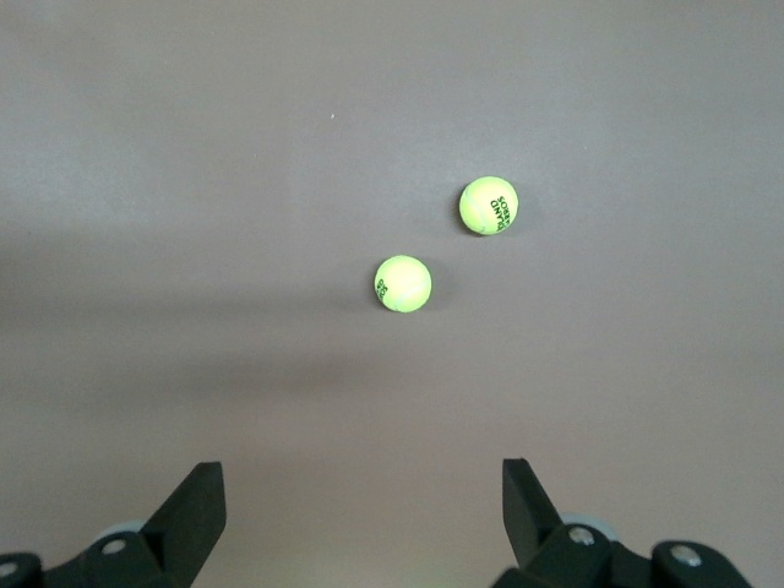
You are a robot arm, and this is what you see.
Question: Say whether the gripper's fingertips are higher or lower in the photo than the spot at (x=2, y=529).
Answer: higher

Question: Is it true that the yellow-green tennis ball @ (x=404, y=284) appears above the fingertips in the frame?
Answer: yes

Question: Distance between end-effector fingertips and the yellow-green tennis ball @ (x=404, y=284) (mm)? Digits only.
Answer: 394

